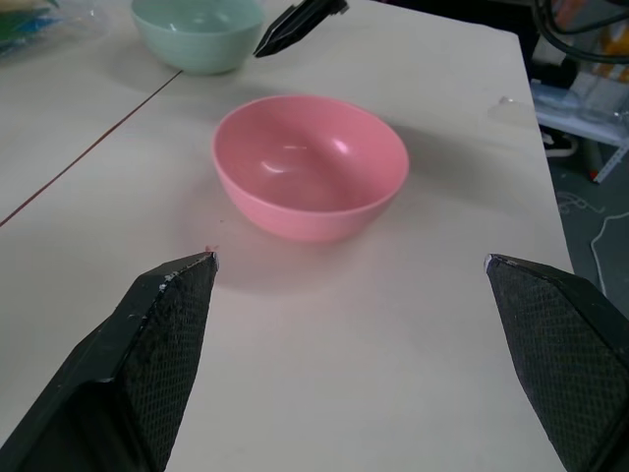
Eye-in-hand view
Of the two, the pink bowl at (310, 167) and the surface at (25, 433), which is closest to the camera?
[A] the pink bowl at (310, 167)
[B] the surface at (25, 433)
B
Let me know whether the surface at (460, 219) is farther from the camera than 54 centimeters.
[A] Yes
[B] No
B
